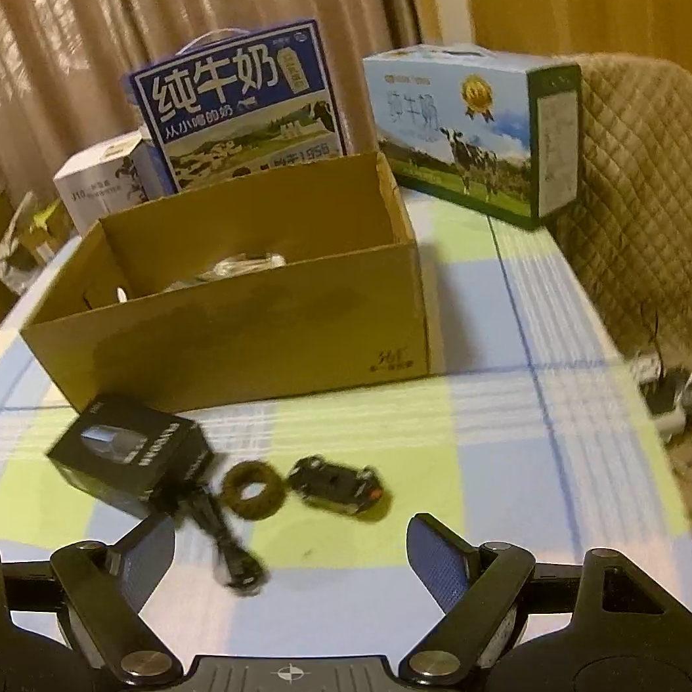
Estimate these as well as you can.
- To put the black FLYCO product box located at (x=132, y=455) at the image centre by turning the camera, should the camera turn left or right?
- left
- Within the frame, could more equal-width items be lined up side by side to the left of the black FLYCO product box located at (x=132, y=455) than to its right?
- no
